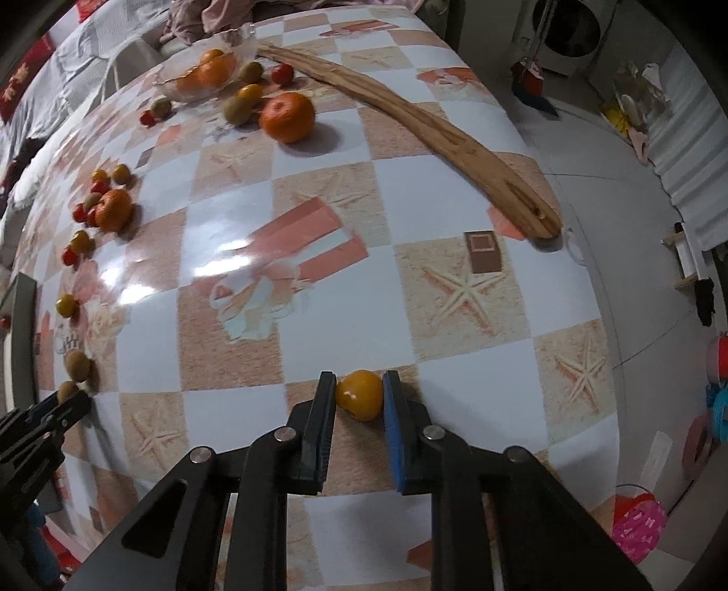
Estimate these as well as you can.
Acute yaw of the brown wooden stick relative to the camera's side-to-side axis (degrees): 48
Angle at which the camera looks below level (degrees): 74
